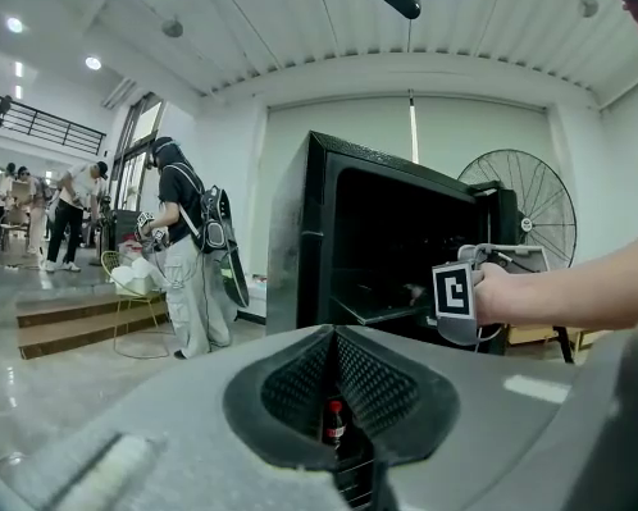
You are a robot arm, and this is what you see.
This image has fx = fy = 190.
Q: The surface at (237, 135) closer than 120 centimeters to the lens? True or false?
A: False.
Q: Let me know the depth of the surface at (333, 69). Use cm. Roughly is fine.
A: Approximately 146 centimeters.
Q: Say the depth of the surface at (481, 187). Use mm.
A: Approximately 286 millimeters.
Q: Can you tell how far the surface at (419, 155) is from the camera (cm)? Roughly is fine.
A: Approximately 158 centimeters.
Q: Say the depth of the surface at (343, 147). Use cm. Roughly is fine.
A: Approximately 19 centimeters.
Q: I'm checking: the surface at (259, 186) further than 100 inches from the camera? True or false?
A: False.
